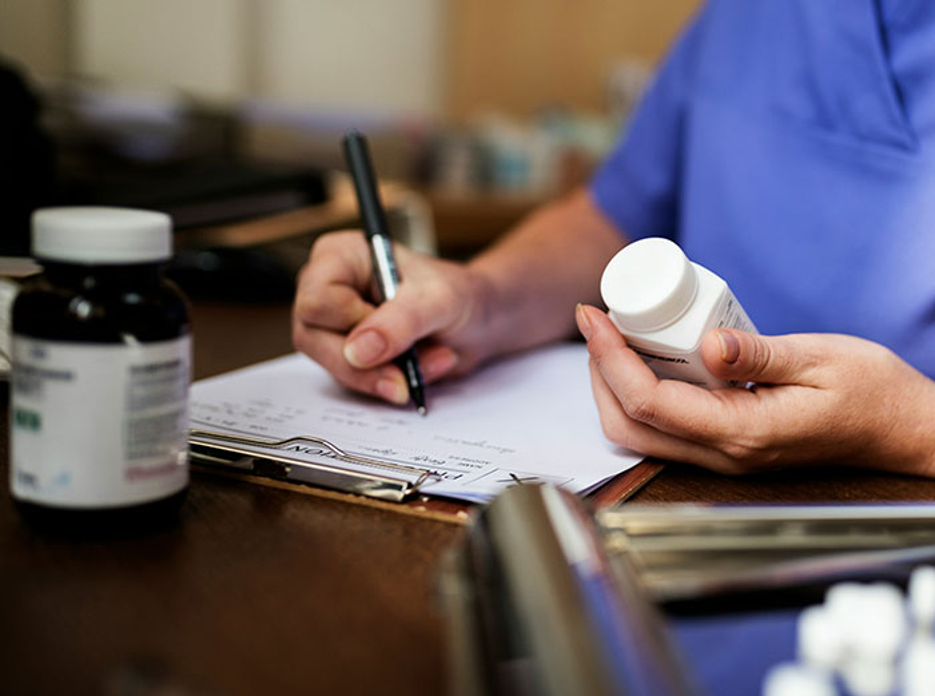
At what distance from the camera does the black pen at (380, 249) appear? I need it in millimeters.
Answer:
It's about 791 mm away.
how long is the black pen at (380, 249)
I need it in millimeters.
Answer:
Somewhere around 156 mm.
Can you tell me whether the dark brown medicine bottle at (100, 373) or the white pill bottle at (669, 307) is closer to the camera?
Answer:
The dark brown medicine bottle is the nearer one.
In this image, is the dark brown medicine bottle at (100, 373) narrower than 100 mm?
Answer:
yes
